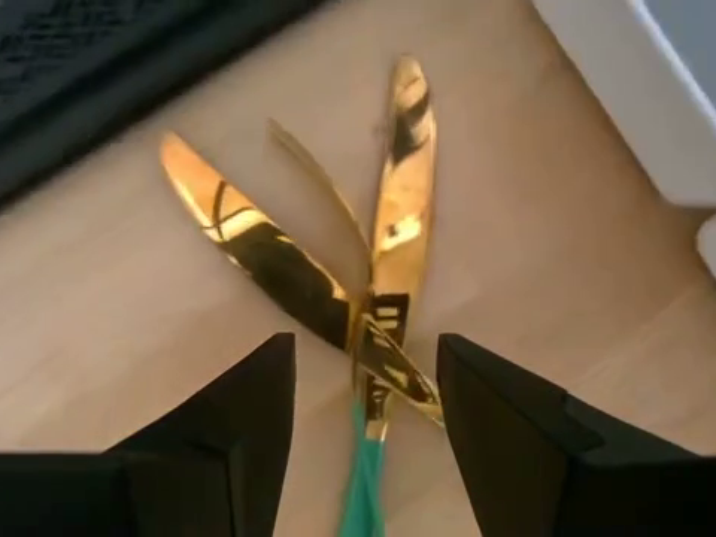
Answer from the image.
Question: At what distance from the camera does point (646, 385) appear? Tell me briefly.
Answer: Maybe 18.4 cm.

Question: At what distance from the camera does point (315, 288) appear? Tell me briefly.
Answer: Maybe 15.6 cm.

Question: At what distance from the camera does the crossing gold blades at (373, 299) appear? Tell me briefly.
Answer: Maybe 16.2 cm.

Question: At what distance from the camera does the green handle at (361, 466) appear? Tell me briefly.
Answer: Maybe 16.4 cm.

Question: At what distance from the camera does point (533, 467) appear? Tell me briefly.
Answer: Maybe 7.2 cm.

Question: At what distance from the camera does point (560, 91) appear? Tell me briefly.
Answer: Maybe 17.8 cm.

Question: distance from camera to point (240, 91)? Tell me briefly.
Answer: Maybe 15.9 cm.

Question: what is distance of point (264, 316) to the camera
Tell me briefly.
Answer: The camera is 16.2 cm from point (264, 316).

